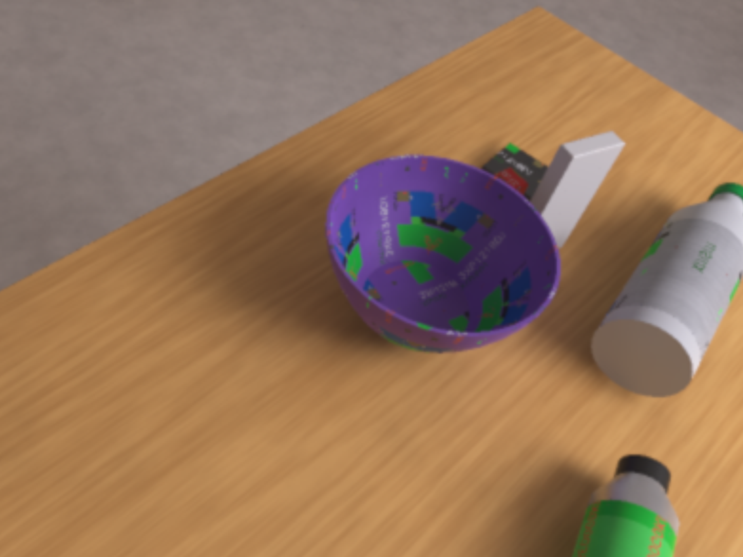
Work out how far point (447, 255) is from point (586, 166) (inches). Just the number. 4.4
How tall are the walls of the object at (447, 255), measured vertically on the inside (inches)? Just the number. 2.7
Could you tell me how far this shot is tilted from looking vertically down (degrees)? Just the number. 41
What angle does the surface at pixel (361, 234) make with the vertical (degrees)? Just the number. 31
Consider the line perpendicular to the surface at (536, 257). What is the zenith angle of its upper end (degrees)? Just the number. 71
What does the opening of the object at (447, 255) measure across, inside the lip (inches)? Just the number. 5.8
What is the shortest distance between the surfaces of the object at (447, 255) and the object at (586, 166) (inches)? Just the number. 0.8
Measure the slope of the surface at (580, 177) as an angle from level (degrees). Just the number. 90
